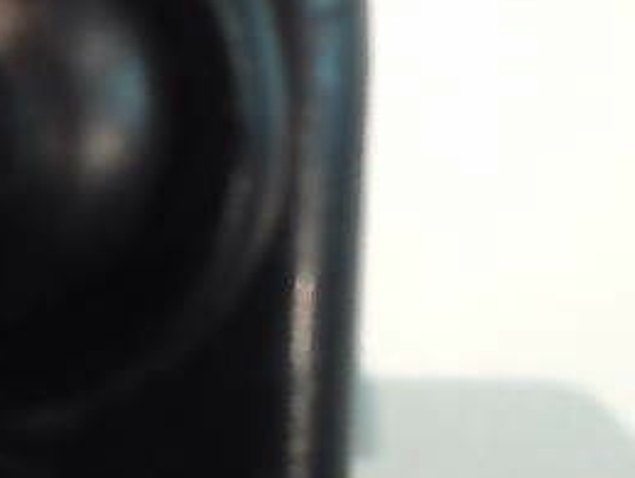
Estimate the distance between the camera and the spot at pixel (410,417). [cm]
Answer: 10.3 cm
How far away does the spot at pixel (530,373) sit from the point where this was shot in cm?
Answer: 10.0 cm
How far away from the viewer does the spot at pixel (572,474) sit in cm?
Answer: 10.3 cm
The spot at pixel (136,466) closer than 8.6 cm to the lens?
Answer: Yes
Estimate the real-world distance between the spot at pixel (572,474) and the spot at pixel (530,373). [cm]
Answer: 1.1 cm
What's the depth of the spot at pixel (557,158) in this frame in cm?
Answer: 9.2 cm
